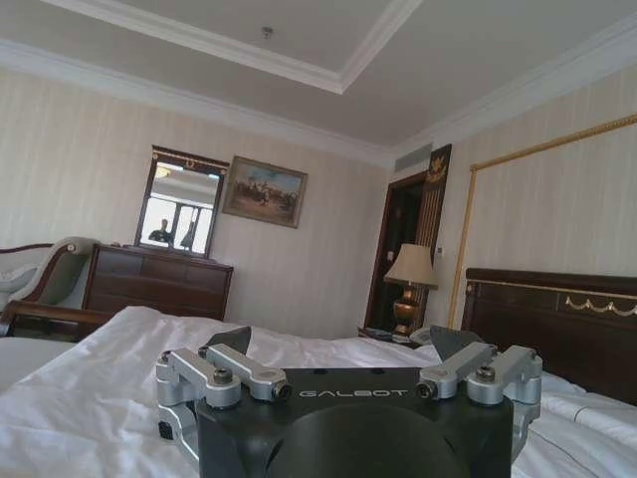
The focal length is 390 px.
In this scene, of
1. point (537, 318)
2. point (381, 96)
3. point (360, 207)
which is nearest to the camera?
point (537, 318)

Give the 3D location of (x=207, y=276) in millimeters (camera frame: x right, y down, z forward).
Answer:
(-986, 281, 3420)

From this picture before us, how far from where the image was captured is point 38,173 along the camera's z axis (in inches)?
136.18

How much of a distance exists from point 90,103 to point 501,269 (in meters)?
3.747

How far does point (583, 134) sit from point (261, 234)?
2.839 m

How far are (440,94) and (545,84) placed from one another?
30.66 inches

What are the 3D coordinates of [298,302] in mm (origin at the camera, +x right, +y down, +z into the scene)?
(-238, 610, 4124)

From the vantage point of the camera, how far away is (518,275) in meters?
2.283

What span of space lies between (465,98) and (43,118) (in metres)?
3.633

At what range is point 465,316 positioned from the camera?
8.647ft

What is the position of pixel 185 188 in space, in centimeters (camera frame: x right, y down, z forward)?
(-130.7, -53.5, 379.2)

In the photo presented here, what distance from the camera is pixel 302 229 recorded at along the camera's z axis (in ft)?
13.632

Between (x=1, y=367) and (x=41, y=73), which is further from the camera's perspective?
(x=41, y=73)

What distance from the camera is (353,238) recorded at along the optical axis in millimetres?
4322

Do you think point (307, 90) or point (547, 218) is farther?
point (307, 90)

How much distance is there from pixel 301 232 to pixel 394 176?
3.998ft

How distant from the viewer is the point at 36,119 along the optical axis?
3466 millimetres

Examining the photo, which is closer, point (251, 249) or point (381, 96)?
point (381, 96)

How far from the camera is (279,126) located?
4111 millimetres

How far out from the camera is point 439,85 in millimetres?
2902

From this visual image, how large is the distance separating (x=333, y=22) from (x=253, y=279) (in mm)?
2436

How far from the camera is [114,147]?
143.57 inches

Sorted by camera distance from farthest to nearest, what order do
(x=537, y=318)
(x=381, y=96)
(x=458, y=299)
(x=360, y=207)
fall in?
1. (x=360, y=207)
2. (x=381, y=96)
3. (x=458, y=299)
4. (x=537, y=318)
